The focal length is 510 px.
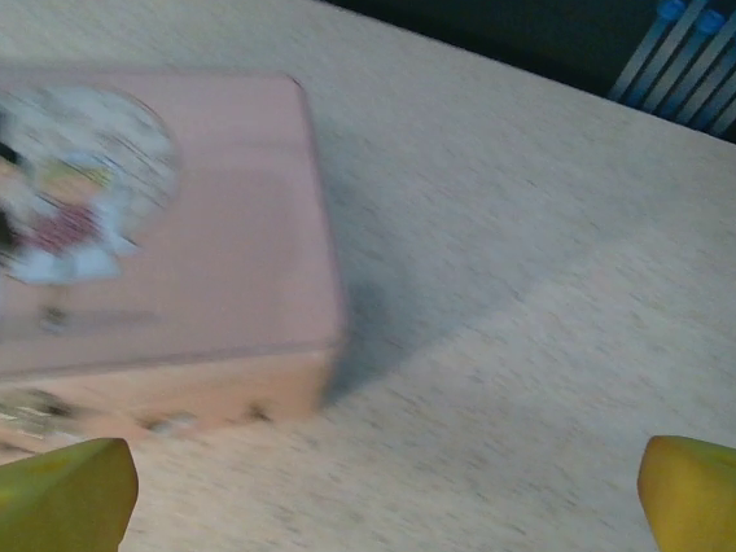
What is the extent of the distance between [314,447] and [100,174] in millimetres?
164

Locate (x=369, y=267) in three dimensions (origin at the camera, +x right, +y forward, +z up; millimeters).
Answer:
(1, 329, 5)

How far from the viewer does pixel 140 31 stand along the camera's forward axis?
427 mm

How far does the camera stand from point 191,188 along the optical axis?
230mm

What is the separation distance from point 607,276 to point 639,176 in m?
0.131

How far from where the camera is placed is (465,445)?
27.3 centimetres

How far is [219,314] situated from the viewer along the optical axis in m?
0.198

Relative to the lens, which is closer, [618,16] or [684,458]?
[684,458]

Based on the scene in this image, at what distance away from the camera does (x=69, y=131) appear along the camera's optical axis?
0.777 ft

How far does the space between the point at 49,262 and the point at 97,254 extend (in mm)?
17

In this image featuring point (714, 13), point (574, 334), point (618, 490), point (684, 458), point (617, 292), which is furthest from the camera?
point (714, 13)

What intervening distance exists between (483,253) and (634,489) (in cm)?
16.9

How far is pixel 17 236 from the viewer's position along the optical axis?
202 mm

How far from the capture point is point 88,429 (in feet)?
0.710

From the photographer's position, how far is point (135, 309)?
0.633 ft

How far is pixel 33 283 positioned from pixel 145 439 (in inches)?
3.70

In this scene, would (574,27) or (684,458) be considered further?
(574,27)

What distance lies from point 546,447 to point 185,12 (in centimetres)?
45.8

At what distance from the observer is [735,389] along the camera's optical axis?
32.3 centimetres

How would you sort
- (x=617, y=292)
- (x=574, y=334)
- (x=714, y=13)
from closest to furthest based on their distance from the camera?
(x=574, y=334), (x=617, y=292), (x=714, y=13)

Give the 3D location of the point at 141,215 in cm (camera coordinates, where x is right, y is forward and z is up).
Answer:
(-9.6, 21.8, 2.6)

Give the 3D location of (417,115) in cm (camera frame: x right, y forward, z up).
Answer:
(4.2, 42.7, 13.5)
